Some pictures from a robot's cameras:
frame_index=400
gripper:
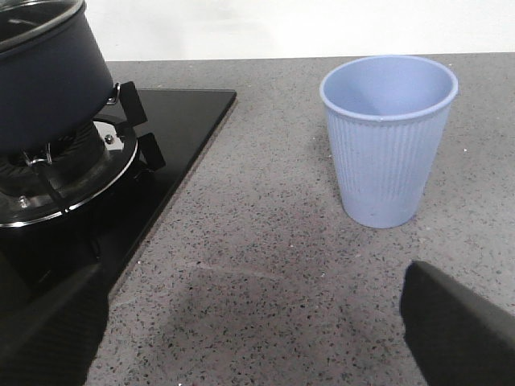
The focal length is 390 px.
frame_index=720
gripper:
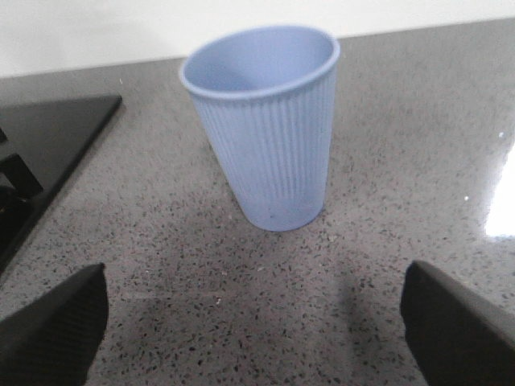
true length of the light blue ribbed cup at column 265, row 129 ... 12 cm
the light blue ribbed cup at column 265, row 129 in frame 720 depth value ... 19 cm
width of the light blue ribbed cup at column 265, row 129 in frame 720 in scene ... 7 cm
